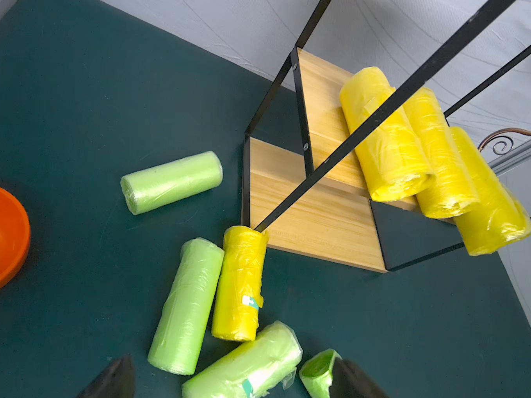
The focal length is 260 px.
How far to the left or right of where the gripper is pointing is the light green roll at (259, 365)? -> 28 millimeters right
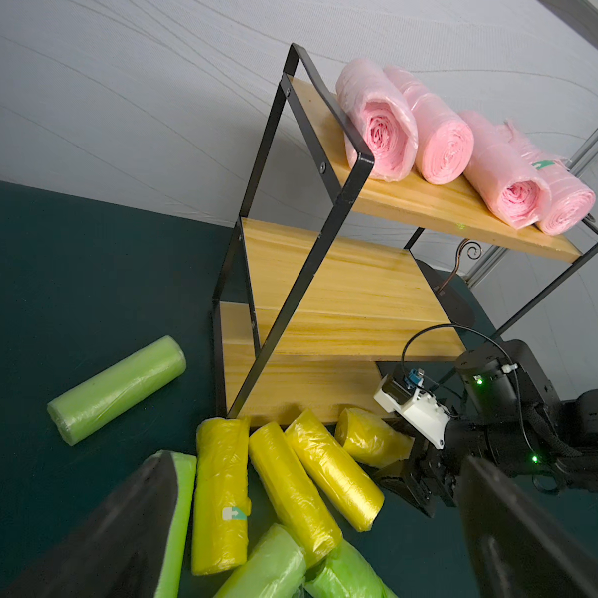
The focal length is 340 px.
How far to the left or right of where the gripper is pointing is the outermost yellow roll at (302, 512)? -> 18 millimeters left
